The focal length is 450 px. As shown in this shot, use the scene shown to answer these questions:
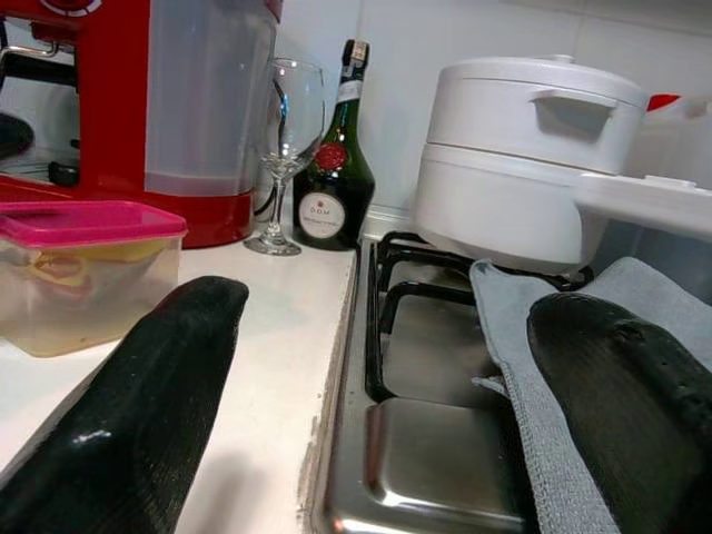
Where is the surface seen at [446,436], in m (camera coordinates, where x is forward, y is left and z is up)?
(0.191, -0.039, -0.075)

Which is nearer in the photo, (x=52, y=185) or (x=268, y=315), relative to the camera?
(x=268, y=315)

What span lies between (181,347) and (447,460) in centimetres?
14.2

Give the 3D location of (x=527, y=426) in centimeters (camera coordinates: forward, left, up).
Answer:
(16.9, -6.5, -6.3)

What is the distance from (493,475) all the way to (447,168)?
0.995ft

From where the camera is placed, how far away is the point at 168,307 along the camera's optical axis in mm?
78

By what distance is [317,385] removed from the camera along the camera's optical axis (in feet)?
0.816

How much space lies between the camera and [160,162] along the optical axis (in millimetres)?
427

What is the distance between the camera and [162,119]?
0.416 meters

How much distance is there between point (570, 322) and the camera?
8.6 cm

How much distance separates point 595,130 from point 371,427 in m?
0.316

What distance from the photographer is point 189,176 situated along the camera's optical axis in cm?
43.8

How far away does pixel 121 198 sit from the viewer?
1.428 ft

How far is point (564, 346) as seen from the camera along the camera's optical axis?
0.285 ft

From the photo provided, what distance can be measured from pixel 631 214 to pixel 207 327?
36.3 cm

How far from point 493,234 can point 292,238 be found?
0.261m

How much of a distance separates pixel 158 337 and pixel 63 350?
0.209m

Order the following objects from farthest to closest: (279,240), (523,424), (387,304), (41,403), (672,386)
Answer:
(279,240) → (387,304) → (41,403) → (523,424) → (672,386)

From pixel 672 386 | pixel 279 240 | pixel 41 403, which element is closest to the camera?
pixel 672 386

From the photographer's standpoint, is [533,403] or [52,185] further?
[52,185]

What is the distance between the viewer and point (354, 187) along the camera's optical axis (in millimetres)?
539

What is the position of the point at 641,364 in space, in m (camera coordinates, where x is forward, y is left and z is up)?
(0.067, -0.043, -0.016)

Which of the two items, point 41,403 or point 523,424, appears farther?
point 41,403
